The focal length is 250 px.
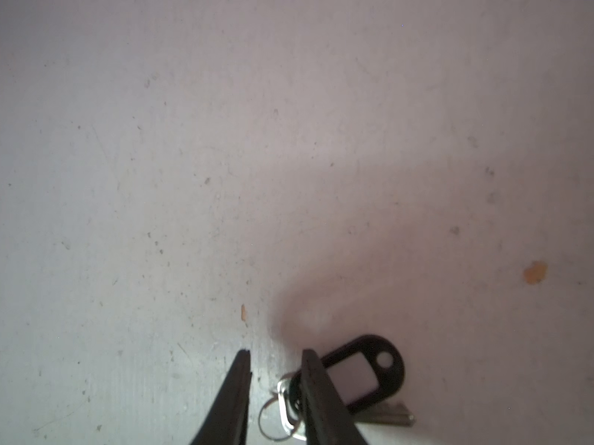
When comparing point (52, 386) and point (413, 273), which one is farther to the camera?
point (52, 386)

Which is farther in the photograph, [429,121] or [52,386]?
[52,386]

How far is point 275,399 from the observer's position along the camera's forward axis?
0.367 ft

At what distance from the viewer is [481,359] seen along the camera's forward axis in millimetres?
96

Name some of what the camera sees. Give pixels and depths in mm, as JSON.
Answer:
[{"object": "keys", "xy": [362, 370], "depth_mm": 104}]

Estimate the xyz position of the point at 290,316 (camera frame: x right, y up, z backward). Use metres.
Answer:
(-0.004, -0.039, -0.111)

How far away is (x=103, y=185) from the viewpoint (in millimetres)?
132

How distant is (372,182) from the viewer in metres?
0.105

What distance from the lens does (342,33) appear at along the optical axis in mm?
108

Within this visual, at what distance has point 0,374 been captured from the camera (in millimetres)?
149

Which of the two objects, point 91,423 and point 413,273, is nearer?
point 413,273

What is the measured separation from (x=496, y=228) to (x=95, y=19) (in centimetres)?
22.4

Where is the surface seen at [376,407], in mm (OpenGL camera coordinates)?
(31, -69, -103)

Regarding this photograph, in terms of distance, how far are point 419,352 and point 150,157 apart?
0.150m

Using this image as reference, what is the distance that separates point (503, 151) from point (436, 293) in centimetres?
5.3

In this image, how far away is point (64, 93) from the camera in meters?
0.140

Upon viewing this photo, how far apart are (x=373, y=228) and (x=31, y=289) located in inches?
8.17

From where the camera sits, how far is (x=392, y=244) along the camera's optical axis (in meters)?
0.103
